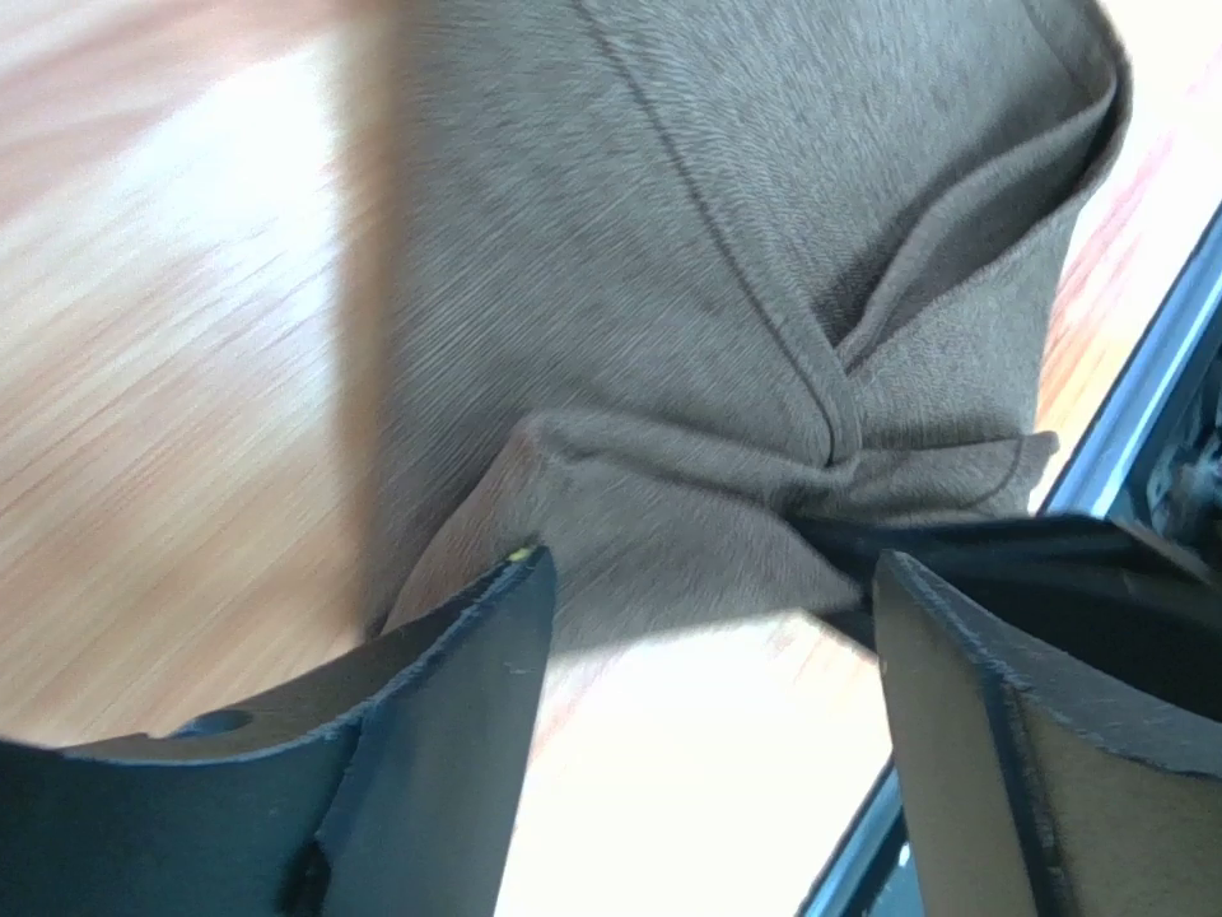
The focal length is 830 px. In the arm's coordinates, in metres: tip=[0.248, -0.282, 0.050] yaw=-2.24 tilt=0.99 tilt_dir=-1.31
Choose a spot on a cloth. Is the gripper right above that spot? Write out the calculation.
Cloth: pixel (746, 192)
Where the gripper would land: (595, 536)
Error right in the image ≈ 0.046 m
Error up in the image ≈ 0.077 m
Image right, in the arm's axes = (cos(yaw), sin(yaw)) = (cos(-2.24), sin(-2.24)) = (-0.620, -0.784)
Image up, in the arm's axes = (-sin(yaw), cos(yaw)) = (0.784, -0.620)
Move = error right · image right + error up · image up = 0.046 · (-0.620, -0.784) + 0.077 · (0.784, -0.620) = (0.032, -0.084) m
Target = tip + move = (0.248, -0.282) + (0.032, -0.084) = (0.280, -0.366) m
Distance to move = √(0.032² + (-0.084)²) = 0.090 m
Lined up (within 0.02 m)? 0.090 ≥ 0.02, so no
